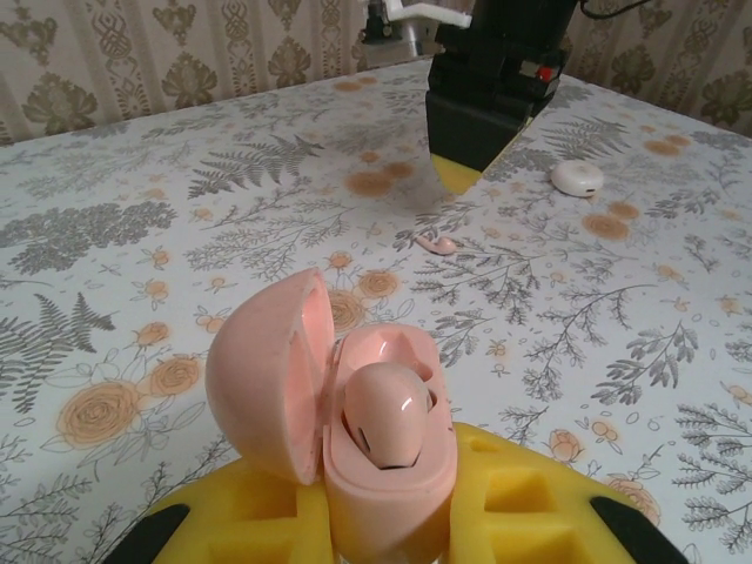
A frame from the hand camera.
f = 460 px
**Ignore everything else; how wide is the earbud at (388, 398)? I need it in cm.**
About 1.3 cm.

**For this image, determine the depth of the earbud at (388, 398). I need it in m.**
I'd say 0.066 m.

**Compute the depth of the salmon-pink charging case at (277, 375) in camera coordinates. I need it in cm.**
Around 6.2 cm.

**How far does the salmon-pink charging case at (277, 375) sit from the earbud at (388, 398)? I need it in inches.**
It's about 0.6 in.

